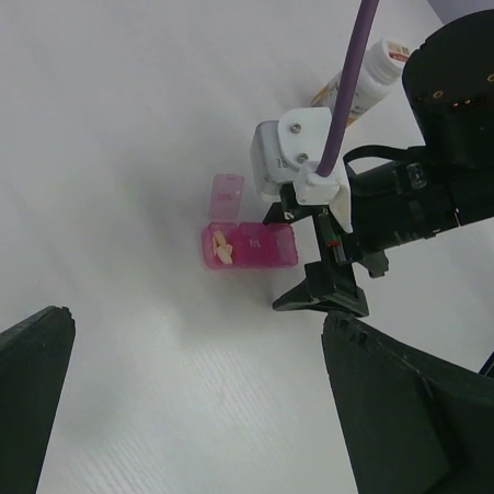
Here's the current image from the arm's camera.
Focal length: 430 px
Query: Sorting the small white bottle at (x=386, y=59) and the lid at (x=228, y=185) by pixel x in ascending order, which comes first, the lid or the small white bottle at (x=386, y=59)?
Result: The lid.
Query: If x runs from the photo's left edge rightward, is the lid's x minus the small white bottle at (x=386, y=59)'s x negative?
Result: Yes.
